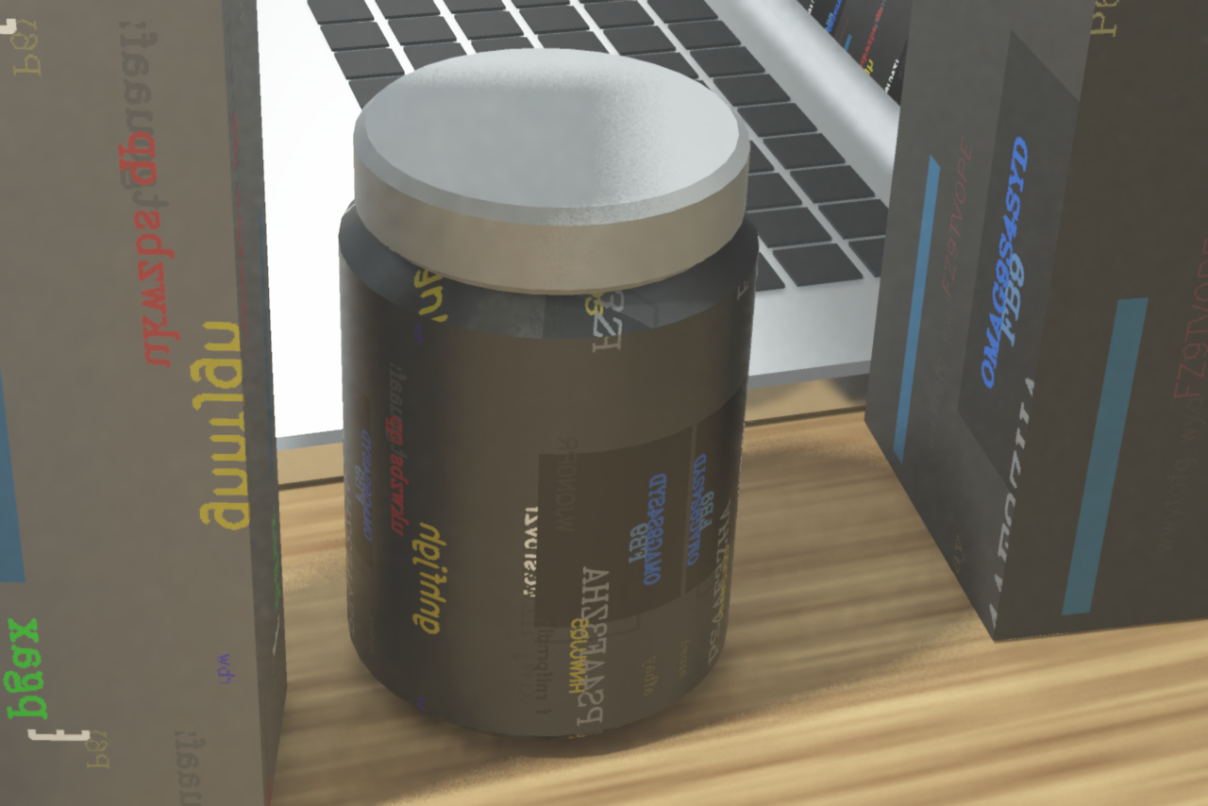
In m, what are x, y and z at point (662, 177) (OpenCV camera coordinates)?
(0.009, -0.035, 0.354)

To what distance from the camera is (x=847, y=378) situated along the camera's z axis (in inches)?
19.30

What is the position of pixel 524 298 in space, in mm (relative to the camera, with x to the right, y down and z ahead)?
(-12, -16, 352)

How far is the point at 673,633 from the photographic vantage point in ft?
1.285

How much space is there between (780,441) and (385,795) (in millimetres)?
137

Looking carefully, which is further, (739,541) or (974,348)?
(739,541)

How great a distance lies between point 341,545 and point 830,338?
121 mm

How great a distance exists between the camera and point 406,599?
0.387 metres

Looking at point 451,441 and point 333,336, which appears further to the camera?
point 333,336

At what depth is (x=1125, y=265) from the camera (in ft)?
1.278

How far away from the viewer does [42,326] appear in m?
0.324

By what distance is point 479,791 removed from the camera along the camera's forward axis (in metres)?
0.389

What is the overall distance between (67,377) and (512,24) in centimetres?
33.1

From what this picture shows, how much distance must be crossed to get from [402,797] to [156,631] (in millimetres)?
58

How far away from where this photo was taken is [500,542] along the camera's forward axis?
371mm

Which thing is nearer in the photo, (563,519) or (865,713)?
(563,519)

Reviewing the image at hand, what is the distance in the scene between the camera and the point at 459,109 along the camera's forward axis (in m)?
0.372

